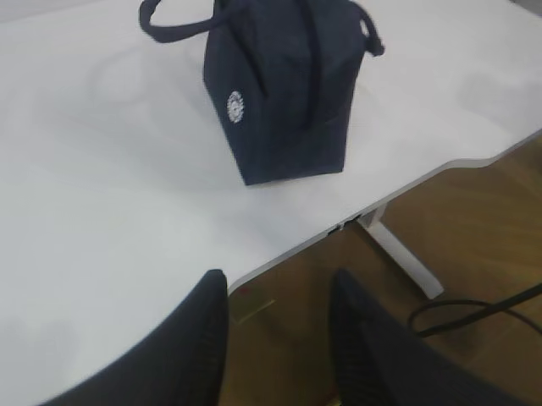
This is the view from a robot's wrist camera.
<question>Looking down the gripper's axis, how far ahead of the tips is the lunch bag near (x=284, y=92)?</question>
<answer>roughly 10.5 in</answer>
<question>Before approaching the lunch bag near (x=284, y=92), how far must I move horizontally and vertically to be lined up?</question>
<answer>0.3 in to the right, 0.8 in up</answer>
